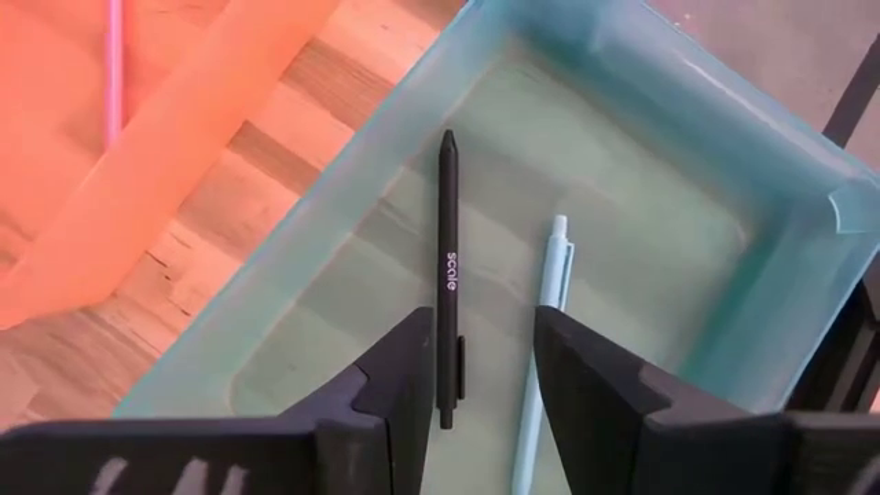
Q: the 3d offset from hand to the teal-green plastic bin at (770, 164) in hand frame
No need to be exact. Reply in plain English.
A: It's 6 inches right, 1 inch up and 5 inches forward.
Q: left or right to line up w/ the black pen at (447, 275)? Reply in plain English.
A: Left, I think.
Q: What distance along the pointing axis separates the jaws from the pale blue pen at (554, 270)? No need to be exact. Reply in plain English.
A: 4 inches forward.
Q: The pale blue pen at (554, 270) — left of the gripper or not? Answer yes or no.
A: no
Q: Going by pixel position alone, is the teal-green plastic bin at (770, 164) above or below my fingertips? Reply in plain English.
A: In the shot, the teal-green plastic bin at (770, 164) is above the fingertips.
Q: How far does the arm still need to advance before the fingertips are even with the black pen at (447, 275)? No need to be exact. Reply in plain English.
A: 4 inches more.
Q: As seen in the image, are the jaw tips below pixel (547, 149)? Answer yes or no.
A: Yes.
